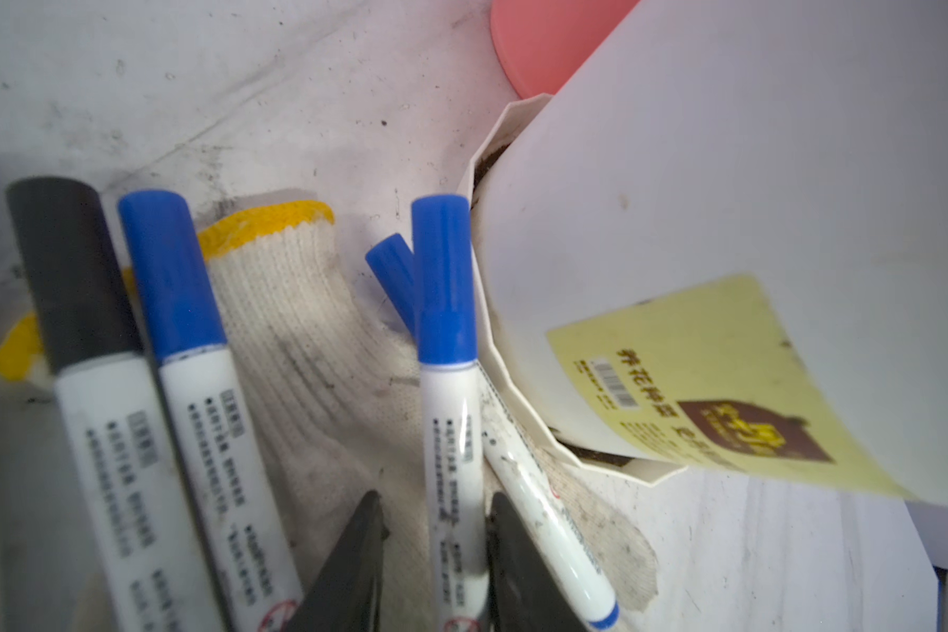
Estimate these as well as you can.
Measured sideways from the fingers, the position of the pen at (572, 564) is 4.4 cm right.
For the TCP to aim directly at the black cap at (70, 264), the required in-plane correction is 7.1 cm left and 6.4 cm up.
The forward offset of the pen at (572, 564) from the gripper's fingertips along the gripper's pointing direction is 0.6 cm.
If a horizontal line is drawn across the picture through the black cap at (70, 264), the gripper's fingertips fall below it.
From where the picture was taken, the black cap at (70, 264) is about 6.9 cm away.
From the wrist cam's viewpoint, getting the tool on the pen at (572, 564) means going down.
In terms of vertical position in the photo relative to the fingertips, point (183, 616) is further down.
